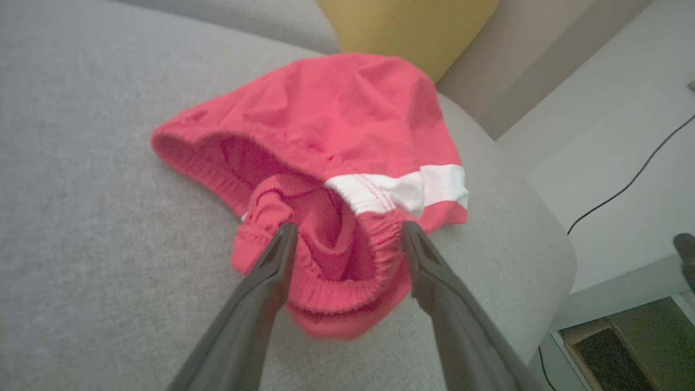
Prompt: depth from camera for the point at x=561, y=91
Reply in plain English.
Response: The camera is 75.2 centimeters from the point at x=561, y=91.

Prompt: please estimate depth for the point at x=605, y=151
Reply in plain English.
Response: 69.7 centimeters, roughly.

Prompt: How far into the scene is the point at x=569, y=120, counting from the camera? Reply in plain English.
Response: The camera is 75.1 centimeters from the point at x=569, y=120.

